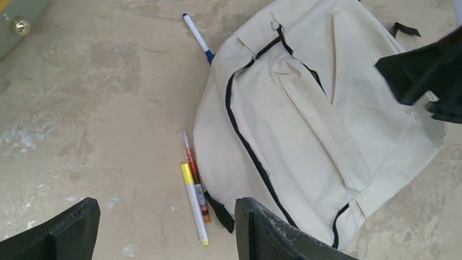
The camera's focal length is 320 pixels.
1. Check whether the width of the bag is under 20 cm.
nope
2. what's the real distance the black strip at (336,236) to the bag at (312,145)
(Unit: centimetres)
14.4 cm
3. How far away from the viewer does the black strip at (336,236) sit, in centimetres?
48.4 cm
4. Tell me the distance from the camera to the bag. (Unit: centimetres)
48.1 cm
